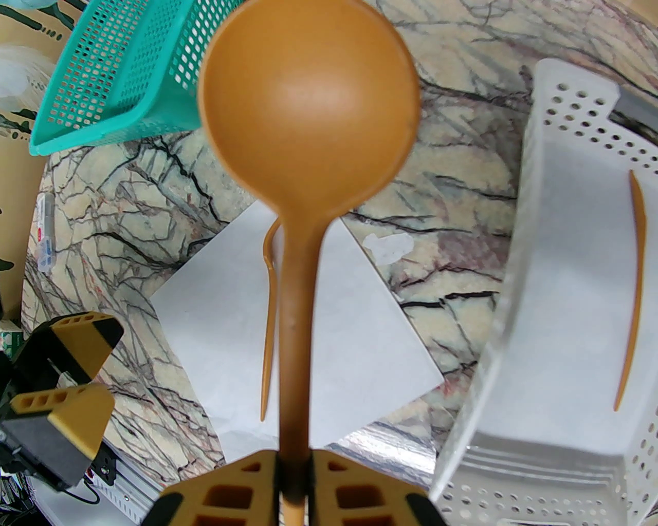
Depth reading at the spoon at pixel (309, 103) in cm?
5.4
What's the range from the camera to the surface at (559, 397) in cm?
18.1
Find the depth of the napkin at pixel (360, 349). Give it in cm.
24.6
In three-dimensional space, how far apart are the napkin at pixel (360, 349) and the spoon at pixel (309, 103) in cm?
21.6
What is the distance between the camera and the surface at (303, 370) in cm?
7.0
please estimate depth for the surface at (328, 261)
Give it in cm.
25.8
